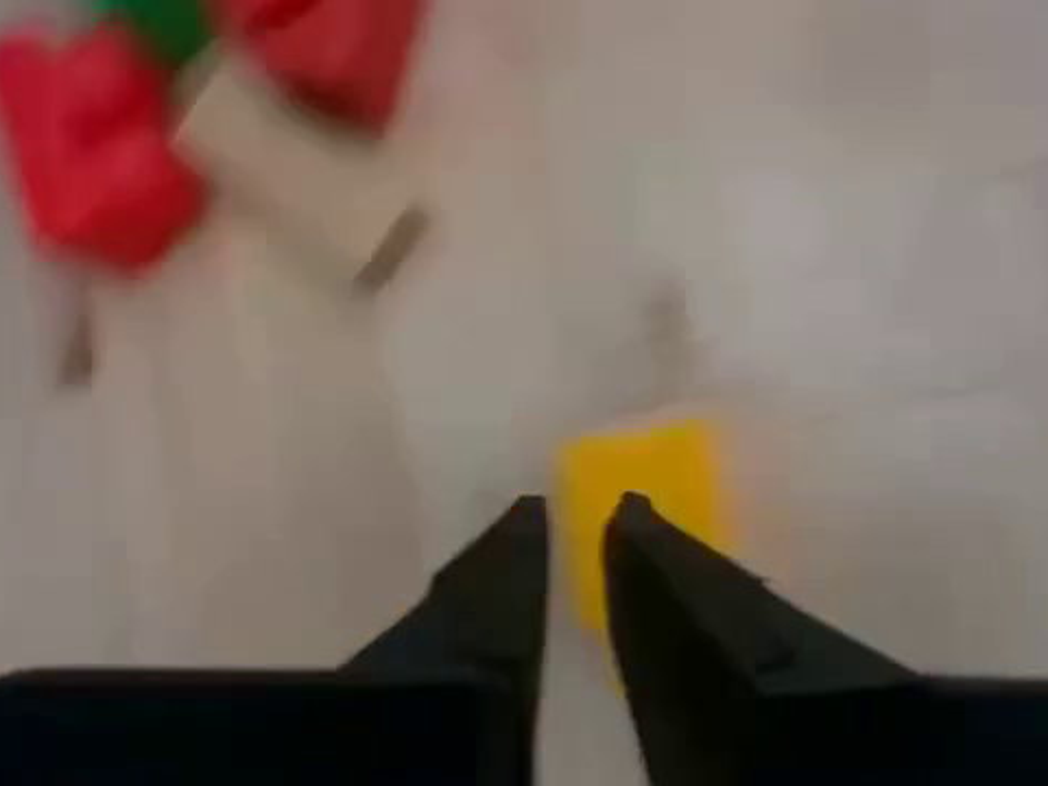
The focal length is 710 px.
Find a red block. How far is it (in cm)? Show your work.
Position in the image: (77, 94)
Endpoints: (16, 173), (166, 119)
Apparent span = sqrt((166 - 16)**2 + (173 - 119)**2) = 159 px
True span ~ 4.1 cm
Distance from the camera = focal length * true span / apparent span = 710 * 4.1 / 159 = 18.3 cm
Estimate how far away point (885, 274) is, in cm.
15.5
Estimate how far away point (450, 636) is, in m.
0.062
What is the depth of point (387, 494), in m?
0.184
